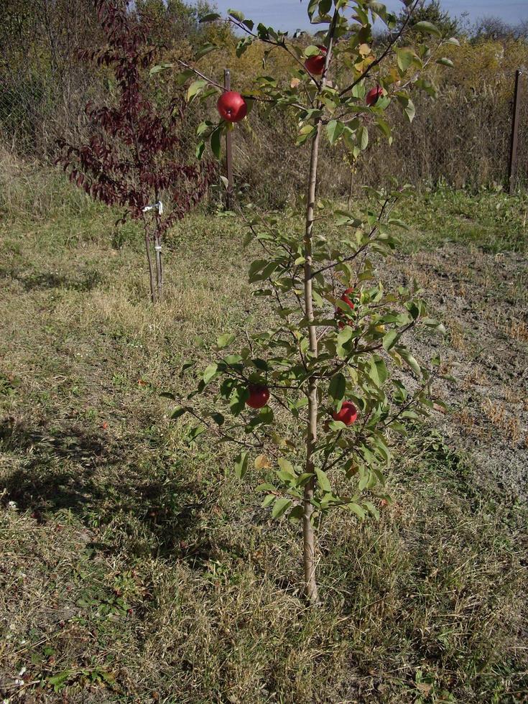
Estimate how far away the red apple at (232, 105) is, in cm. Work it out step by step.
Endpoints: (231, 91), (231, 123)
Real size ≈ 9.3 cm
Size in pixels = 123 - 91 = 32 px
Focal length ≈ 650 px
Distance = focal length * real size / size in pixels = 650 * 9.3 / 32 = 188.9 cm
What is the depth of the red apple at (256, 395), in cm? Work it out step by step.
Endpoints: (257, 385), (257, 409)
Real size ≈ 7.4 cm
Size in pixels = 409 - 385 = 24 px
Distance = focal length * real size / size in pixels = 650 * 7.4 / 24 = 200.4 cm
